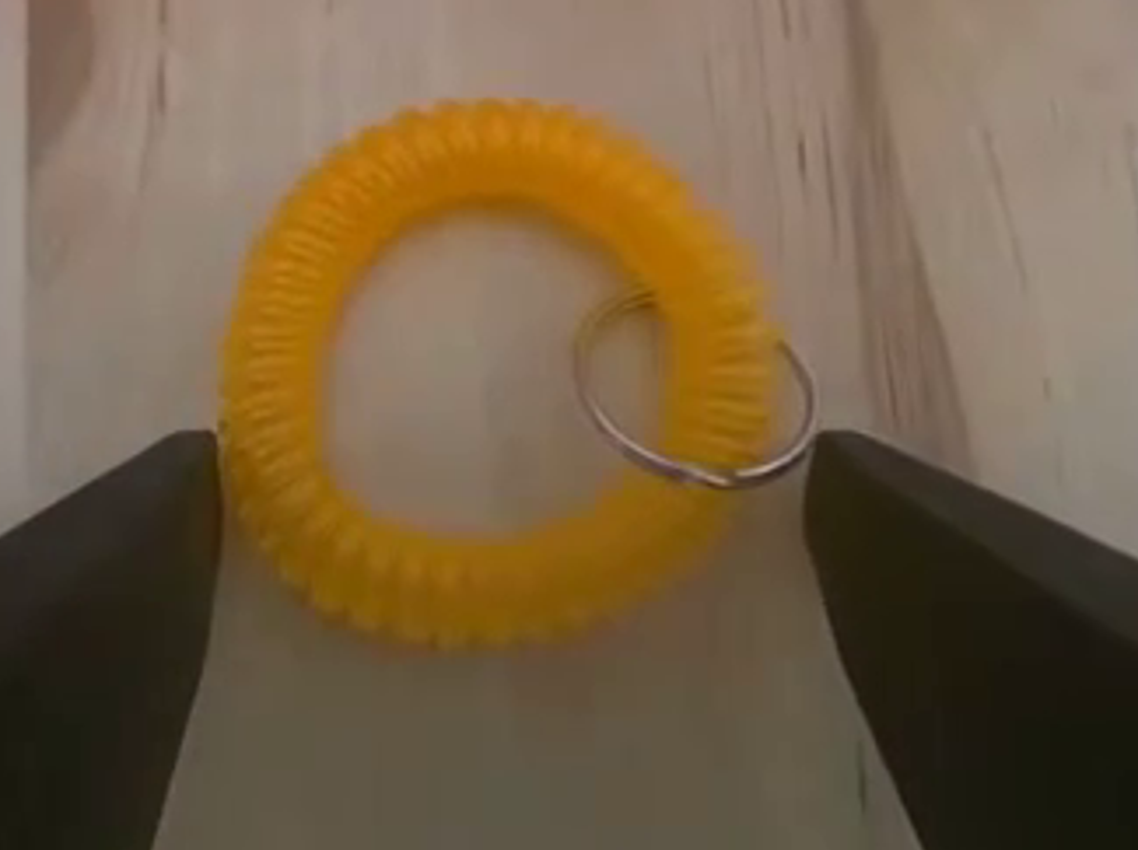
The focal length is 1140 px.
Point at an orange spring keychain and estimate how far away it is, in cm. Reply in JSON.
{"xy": [432, 589], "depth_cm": 10.5}
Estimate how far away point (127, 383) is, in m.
0.114
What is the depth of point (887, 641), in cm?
9.1
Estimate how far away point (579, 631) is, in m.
0.109
